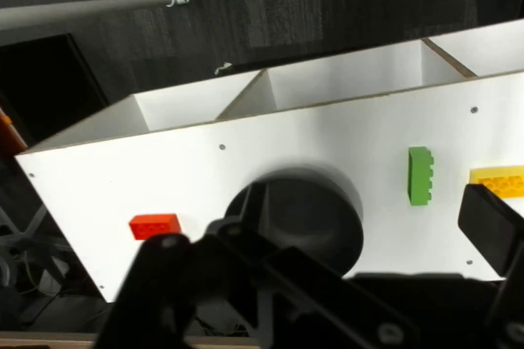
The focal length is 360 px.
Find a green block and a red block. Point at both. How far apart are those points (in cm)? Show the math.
Green block: pixel (417, 177), depth ≈ 41.3 cm
Red block: pixel (155, 225), depth ≈ 50.8 cm
Difference in the image plane ≈ 34.9 cm
Depth difference = 50.8 - 41.3 = 9.5 cm
Straight-line distance = √(difference in the image plane² + depth difference²) = √(34.9² + 9.5²) = 36.2 cm
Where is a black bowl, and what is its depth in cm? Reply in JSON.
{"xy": [320, 218], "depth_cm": 46.6}
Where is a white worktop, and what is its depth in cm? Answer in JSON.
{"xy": [189, 180], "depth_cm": 48.9}
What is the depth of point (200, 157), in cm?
47.0
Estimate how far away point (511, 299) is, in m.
0.08
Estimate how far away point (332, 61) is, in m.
0.69
